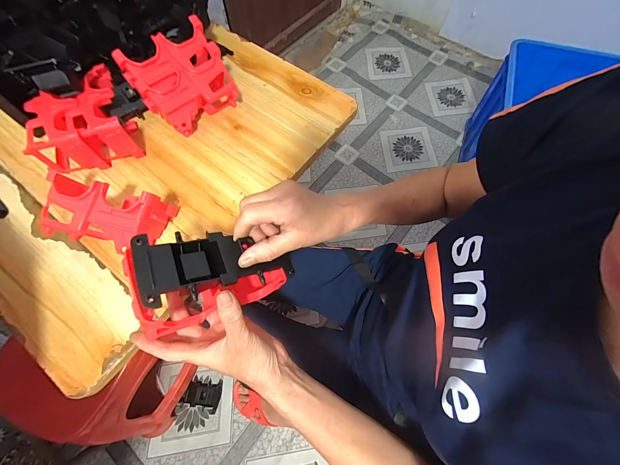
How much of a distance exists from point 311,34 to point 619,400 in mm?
1688

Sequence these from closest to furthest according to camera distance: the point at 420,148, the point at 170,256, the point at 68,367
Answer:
1. the point at 170,256
2. the point at 68,367
3. the point at 420,148

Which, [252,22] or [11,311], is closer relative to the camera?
[11,311]

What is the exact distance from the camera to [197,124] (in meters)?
0.525

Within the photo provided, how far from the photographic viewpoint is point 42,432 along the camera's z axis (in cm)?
51.2

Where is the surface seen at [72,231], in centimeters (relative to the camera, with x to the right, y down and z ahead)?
(-31.8, -0.1, 37.3)

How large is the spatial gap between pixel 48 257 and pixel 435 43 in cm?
184.0

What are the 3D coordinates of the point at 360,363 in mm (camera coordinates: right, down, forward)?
(79, 203, 432)

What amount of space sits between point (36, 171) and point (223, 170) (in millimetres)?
315

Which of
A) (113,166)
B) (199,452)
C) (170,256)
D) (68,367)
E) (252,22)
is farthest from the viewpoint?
(252,22)

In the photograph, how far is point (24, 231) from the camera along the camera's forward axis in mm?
435

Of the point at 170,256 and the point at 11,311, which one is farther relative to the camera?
the point at 11,311

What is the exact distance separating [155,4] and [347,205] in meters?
0.560

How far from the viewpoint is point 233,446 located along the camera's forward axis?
765 millimetres

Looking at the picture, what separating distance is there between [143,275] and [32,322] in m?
0.291

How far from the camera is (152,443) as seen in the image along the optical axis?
0.769 m

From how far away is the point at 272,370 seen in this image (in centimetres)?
29.1

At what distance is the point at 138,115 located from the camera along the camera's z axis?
20.28 inches

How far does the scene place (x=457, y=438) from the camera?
0.686 ft

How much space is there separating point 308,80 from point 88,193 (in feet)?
1.438

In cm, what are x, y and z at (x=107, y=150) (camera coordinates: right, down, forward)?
(-34.6, -13.9, 47.5)

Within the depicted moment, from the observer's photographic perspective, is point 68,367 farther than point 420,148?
No

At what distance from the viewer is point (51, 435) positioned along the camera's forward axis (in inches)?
20.36
